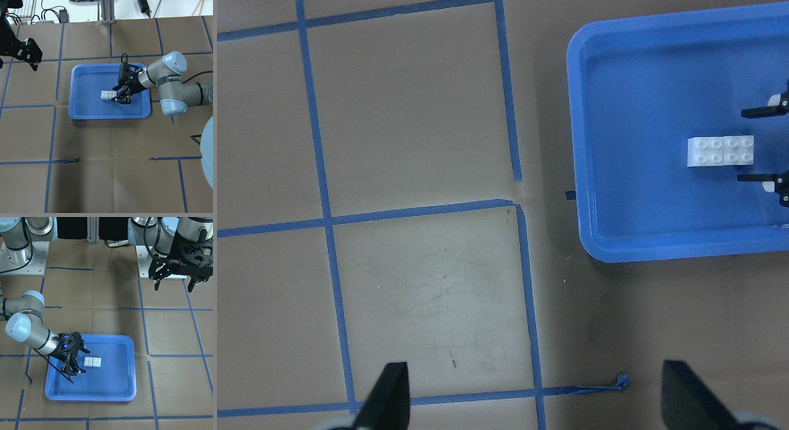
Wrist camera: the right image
1. need to line up on the tray at pixel x=619, y=206, how much each way
Give it in cm.
12.1 centimeters to the right / 3.2 centimeters up
2. i need the depth for the tray at pixel x=619, y=206
Give it in cm.
~49.3 centimeters
